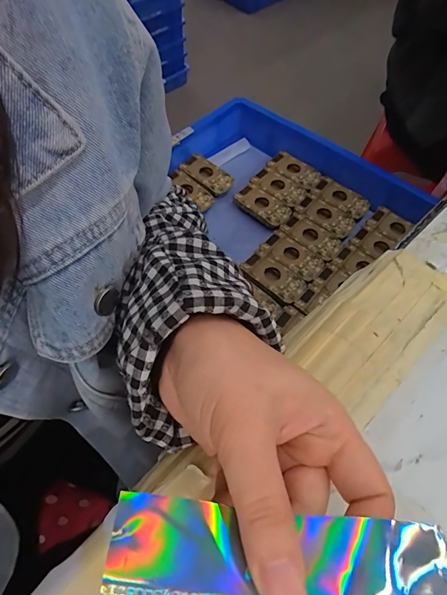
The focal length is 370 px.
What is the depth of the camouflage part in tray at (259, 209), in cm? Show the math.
Edges: (240, 190), (285, 222)
Physical size ≈ 9.3 cm
Size in the image = √((285 - 240)² + (222 - 190)²) = 55 px
Distance = focal length · physical size / size in the image = 370 · 9.3 / 55 = 62.6 cm
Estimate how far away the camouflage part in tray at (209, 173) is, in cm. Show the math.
Edges: (188, 158), (228, 190)
Physical size ≈ 9.1 cm
Size in the image = √((228 - 188)² + (190 - 158)²) = 51 px
Distance = focal length · physical size / size in the image = 370 · 9.1 / 51 = 66.0 cm
